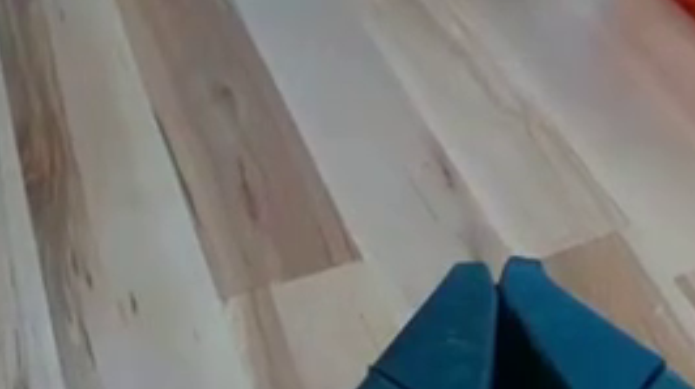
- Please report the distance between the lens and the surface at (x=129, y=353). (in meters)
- Estimated at 0.235 meters.
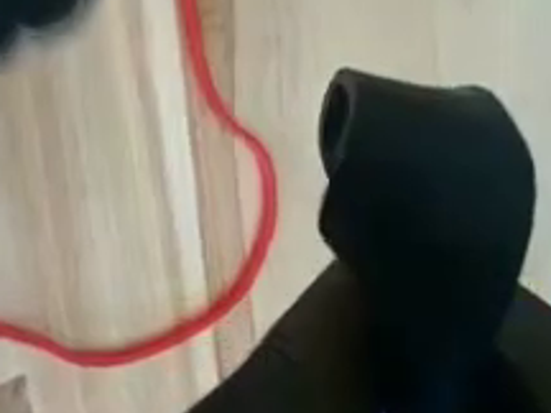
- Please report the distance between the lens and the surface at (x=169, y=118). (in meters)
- Estimated at 0.172 meters.
